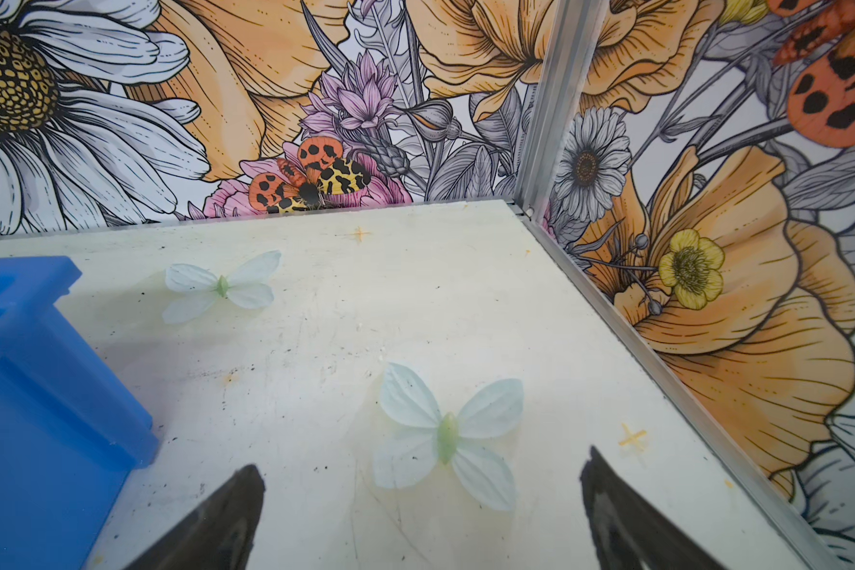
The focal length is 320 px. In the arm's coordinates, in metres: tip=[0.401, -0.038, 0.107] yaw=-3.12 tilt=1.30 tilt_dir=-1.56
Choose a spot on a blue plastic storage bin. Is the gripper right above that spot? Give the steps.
Blue plastic storage bin: at (61, 428)
Spot straight below the gripper: (414, 562)
Offset right in the picture ≈ -0.160 m
Offset up in the picture ≈ 0.036 m
Picture right, in the arm's axes = (cos(yaw), sin(yaw)) = (cos(-3.12), sin(-3.12)) = (-1.000, -0.022)
Picture up, in the arm's axes = (-sin(yaw), cos(yaw)) = (0.022, -1.000)
Move = offset right * picture right + offset up * picture up = -0.160 * (-1.000, -0.022) + 0.036 * (0.022, -1.000) = (0.161, -0.032) m
Goal = tip + move = (0.401, -0.038) + (0.161, -0.032) = (0.562, -0.070) m
Distance to move = sqrt(0.161^2 + (-0.032)^2) = 0.164 m
Lined up (within 0.02 m)? 0.164 >= 0.02, so no
